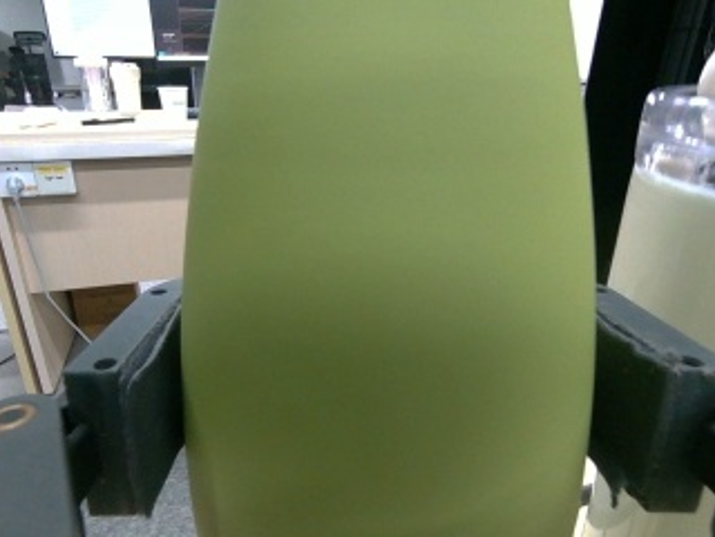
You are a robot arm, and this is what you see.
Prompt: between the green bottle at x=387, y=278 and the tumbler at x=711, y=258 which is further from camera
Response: The tumbler

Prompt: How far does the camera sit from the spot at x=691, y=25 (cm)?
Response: Around 109.2 cm

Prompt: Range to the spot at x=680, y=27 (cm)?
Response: Around 111.2 cm

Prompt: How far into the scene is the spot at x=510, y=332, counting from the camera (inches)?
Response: Around 2.5 in

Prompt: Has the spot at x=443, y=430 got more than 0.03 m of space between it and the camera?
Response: Yep

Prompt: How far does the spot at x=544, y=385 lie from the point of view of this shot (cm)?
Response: Around 6.5 cm

